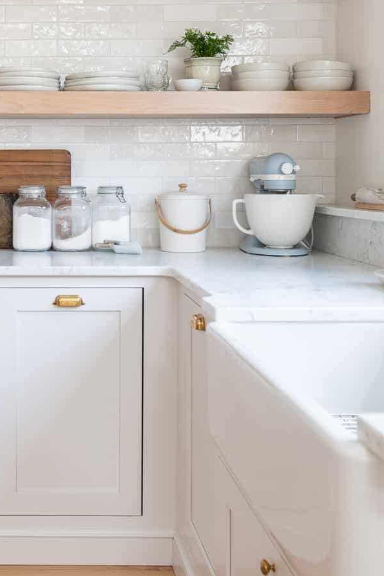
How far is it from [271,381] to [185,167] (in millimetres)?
2462

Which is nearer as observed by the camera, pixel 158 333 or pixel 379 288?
pixel 379 288

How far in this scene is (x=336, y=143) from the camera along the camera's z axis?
12.2ft

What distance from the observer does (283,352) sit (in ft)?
6.37

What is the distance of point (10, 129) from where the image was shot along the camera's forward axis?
142 inches

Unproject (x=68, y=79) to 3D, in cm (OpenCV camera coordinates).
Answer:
(-44, -74, 339)

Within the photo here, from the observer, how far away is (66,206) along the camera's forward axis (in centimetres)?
330

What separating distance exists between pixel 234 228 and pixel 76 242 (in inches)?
27.3

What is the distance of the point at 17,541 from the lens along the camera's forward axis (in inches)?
115

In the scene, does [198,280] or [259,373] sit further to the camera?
[198,280]

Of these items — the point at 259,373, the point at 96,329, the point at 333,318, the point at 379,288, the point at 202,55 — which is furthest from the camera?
the point at 202,55

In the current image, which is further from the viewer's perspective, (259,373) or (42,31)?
(42,31)

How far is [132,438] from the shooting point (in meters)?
2.95

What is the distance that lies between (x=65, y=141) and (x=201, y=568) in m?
1.85

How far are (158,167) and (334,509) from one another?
281 centimetres

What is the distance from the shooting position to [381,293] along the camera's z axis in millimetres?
2287

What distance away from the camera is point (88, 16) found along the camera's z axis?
3632 mm

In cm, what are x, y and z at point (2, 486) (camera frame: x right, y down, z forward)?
(-59, 62, 292)

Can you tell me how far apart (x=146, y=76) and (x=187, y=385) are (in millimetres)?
1332

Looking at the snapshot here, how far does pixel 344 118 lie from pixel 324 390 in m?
1.92

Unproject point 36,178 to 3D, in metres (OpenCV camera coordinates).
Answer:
(-0.59, -0.41, 3.59)

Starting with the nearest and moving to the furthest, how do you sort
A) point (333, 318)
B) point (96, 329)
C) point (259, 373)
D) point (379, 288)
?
point (259, 373) → point (333, 318) → point (379, 288) → point (96, 329)

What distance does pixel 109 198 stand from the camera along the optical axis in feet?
11.2
